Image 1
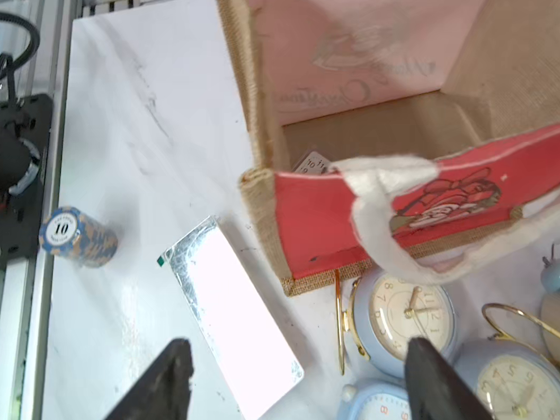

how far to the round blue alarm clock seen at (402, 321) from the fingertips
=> approximately 0.223 m
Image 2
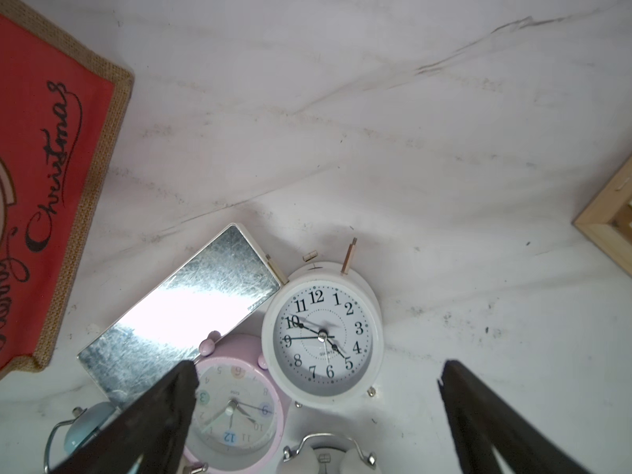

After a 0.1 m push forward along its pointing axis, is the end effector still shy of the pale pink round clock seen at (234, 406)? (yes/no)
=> no
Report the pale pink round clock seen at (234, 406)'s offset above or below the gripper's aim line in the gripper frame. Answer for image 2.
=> down by 0.116 m
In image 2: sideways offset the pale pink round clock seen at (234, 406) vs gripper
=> left by 0.065 m
